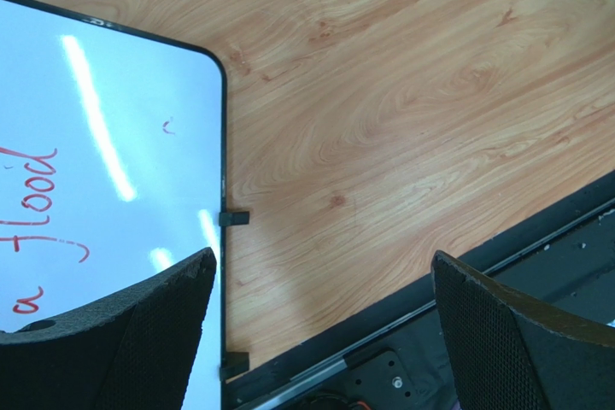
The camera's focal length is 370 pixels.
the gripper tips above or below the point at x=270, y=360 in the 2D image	above
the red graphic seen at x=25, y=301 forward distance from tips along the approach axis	0.028 m
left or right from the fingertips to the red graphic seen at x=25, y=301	left
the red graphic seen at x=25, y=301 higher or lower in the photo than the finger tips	lower
